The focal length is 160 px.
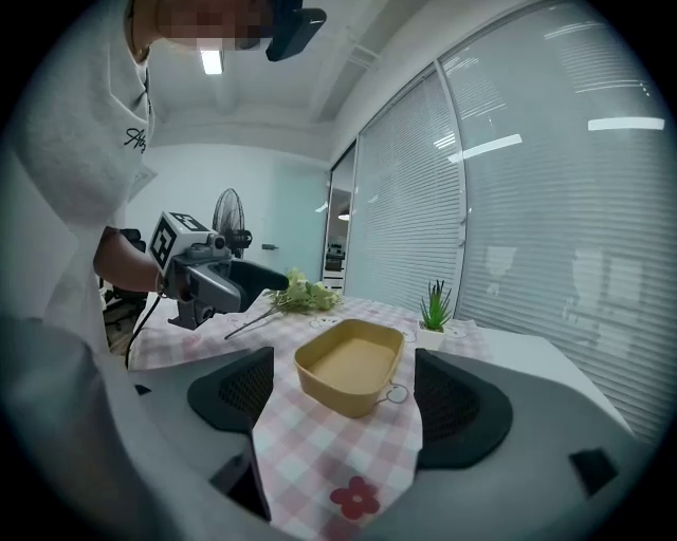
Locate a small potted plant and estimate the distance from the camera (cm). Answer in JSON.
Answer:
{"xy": [435, 310], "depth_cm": 27.7}

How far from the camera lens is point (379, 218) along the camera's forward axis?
1.130 meters

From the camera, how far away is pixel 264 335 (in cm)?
28.4

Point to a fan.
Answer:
(226, 227)

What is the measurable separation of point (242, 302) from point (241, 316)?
267 millimetres

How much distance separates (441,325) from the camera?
273 millimetres

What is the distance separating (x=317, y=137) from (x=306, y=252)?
191.4cm

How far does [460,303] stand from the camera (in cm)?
56.4

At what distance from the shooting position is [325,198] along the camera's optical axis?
228.9 cm

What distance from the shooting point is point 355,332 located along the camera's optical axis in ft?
0.964

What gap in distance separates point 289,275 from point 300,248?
1839mm

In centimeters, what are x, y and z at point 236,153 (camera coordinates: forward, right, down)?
(169.3, -147.0, -165.9)

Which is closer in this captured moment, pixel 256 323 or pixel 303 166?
pixel 256 323

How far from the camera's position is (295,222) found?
2.157m

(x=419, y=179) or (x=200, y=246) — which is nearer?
(x=200, y=246)

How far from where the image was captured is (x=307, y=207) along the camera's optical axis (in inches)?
86.66

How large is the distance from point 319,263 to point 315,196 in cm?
102.0

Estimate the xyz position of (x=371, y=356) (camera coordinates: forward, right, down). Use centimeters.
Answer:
(24.6, 5.1, 14.2)

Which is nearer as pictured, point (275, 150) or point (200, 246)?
point (200, 246)
